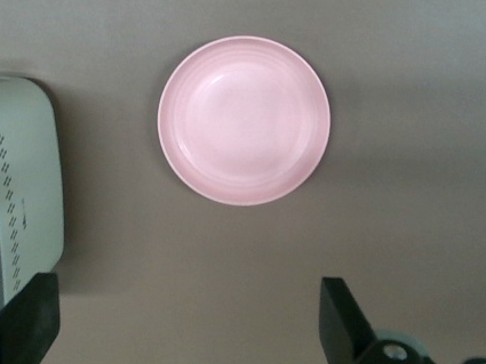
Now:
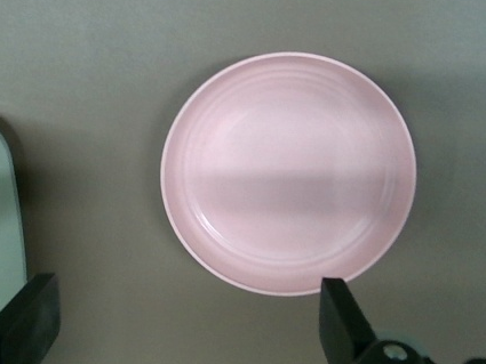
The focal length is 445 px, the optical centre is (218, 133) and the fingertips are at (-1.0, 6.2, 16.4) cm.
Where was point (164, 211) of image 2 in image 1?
[161, 147]
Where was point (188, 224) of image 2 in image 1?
[177, 157]
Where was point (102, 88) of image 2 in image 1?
[116, 62]
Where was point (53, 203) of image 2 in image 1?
[82, 145]
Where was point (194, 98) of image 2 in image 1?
[180, 68]
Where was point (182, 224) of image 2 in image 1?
[173, 157]
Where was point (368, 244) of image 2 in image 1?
[299, 170]
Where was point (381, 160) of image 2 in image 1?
[308, 112]
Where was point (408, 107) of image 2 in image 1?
[326, 76]
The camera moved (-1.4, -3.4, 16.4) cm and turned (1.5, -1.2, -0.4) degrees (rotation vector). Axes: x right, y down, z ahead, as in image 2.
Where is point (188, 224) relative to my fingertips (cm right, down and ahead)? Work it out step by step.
In image 1: (177, 157)
Lens distortion: small
Corrected for the turn = (177, 157) rotated by (-1.5, 1.2, 0.4) degrees = (186, 168)
Parallax in y = 168 − 224 = -56 px
Pixels from centre = 168 − 133 = 35 px
Depth = (focal length × move down − pixels from centre × move ahead) ÷ parallax = (445 × (-3.4) − 35 × 16.4) ÷ (-56) = (-1513 − 574) ÷ (-56) = -2087 ÷ (-56) = 37.3 cm
Right of the camera = (x − centre x) × depth ÷ focal length = (188 − 218) × 37.3 ÷ 445 = -2.5 cm
Down from the camera = (y − centre y) × depth ÷ focal length = (224 − 133) × 37.3 ÷ 445 = 7.6 cm
Offset = (right, down, depth) − fingertips = (-2.5, 7.6, 37.3) − (-1.0, 6.2, 16.4) = (-1.5, 1.4, 20.9) cm
Is that point where the fingertips would close? no
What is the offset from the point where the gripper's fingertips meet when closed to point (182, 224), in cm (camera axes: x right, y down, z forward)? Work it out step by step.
In image 1: (173, 157)
Lens distortion: small
Corrected for the turn = (173, 157) rotated by (-1.5, 1.2, 0.4) degrees = (182, 168)
Parallax in y = 168 − 224 = -56 px
Pixels from centre = 168 − 133 = 35 px
Depth = (focal length × move down − pixels from centre × move ahead) ÷ parallax = (445 × (-3.4) − 35 × 16.4) ÷ (-56) = (-1513 − 574) ÷ (-56) = -2087 ÷ (-56) = 37.3 cm
Right of the camera = (x − centre x) × depth ÷ focal length = (182 − 218) × 37.3 ÷ 445 = -3.0 cm
Down from the camera = (y − centre y) × depth ÷ focal length = (224 − 133) × 37.3 ÷ 445 = 7.6 cm
Offset = (right, down, depth) − fingertips = (-3.0, 7.6, 37.3) − (-1.0, 6.2, 16.4) = (-2.0, 1.4, 20.9) cm
Is that point where the fingertips would close? no
